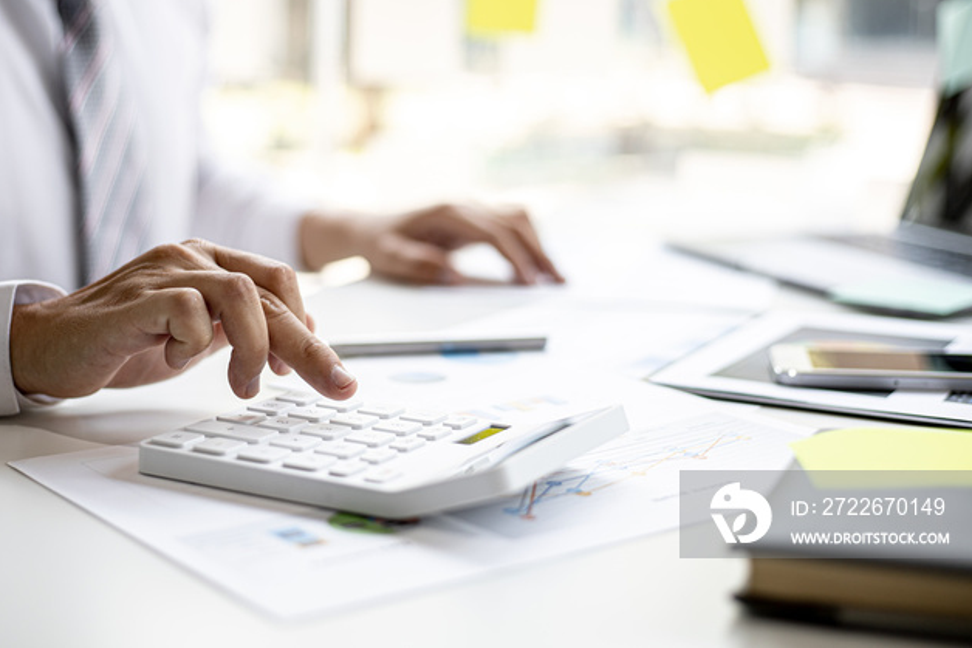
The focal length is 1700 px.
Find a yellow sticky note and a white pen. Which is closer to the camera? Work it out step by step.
Yellow sticky note: pixel (718, 31), depth ≈ 123.3 cm
White pen: pixel (438, 347), depth ≈ 78.2 cm
Comparison: 78.2 < 123.3
Closer to the camera: white pen
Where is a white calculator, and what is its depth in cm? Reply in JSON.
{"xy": [370, 452], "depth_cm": 58.7}
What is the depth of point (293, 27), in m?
1.57
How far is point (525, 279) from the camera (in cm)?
95.4
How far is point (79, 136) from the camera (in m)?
0.86
